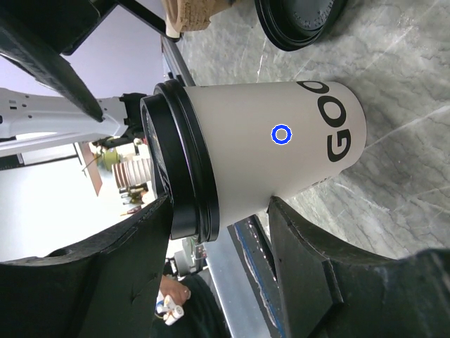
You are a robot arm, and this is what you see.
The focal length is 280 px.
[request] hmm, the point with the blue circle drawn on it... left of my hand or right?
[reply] right
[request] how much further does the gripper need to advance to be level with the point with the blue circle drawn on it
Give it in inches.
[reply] 0.7
